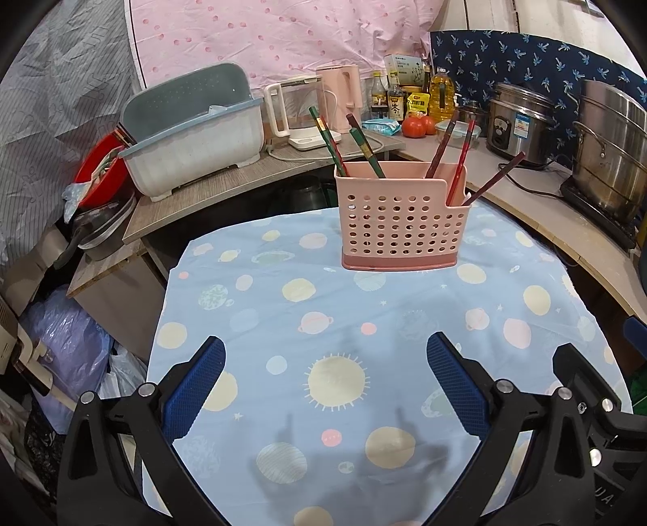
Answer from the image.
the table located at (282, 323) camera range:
31.0 cm.
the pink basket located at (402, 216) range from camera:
30.2 cm.
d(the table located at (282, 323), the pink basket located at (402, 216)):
20.5 cm.
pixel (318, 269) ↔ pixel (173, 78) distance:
66.2 cm.
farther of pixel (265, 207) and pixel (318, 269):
Pixel (265, 207).
